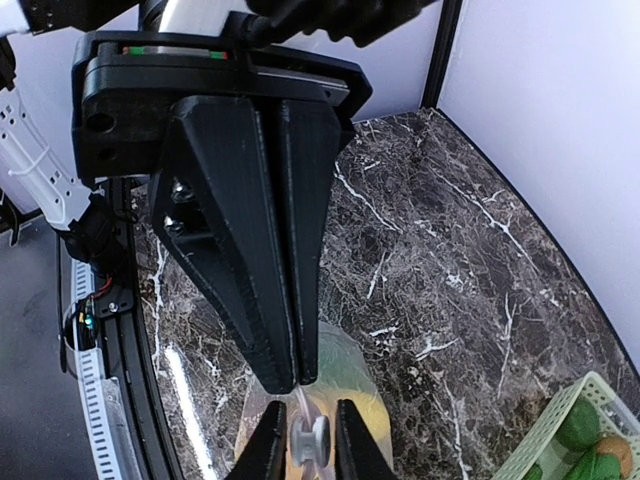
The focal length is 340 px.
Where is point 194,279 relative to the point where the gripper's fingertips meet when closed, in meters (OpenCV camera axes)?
(-0.040, -0.039, 0.017)

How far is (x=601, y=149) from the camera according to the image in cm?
40.5

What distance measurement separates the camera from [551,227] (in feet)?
1.834

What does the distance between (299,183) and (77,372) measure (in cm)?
51.0

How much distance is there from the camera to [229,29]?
87 millimetres

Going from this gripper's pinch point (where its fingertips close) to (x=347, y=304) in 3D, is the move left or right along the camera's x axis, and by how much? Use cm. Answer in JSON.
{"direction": "right", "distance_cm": 5.2}

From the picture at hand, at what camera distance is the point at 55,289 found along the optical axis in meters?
0.476

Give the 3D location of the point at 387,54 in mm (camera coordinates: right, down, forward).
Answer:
(163, -394, 642)

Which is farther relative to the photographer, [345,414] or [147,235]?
[147,235]

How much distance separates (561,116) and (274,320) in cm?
63.2

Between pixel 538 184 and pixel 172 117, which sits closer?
pixel 172 117

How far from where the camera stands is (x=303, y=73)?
103 millimetres

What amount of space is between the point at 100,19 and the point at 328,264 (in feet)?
1.429

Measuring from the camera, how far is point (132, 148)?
92 millimetres

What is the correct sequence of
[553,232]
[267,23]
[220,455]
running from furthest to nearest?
[553,232] > [220,455] > [267,23]

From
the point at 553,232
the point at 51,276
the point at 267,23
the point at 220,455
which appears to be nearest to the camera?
the point at 267,23

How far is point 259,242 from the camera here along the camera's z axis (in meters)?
0.081

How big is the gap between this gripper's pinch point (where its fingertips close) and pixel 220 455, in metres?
0.358

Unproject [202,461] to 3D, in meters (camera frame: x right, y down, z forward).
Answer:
(-0.135, 0.275, 0.352)

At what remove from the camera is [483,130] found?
0.661 metres

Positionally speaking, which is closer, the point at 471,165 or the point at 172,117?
the point at 172,117

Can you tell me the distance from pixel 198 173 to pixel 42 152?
37.6 centimetres

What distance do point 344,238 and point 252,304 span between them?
0.461 meters

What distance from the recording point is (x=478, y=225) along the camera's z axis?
55.4 cm

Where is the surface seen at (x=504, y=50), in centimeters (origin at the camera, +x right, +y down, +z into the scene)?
(37.5, -36.8, 52.0)

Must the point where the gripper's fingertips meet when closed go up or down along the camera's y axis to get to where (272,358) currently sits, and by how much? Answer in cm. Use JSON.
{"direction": "up", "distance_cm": 2.2}

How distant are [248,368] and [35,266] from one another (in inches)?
18.05
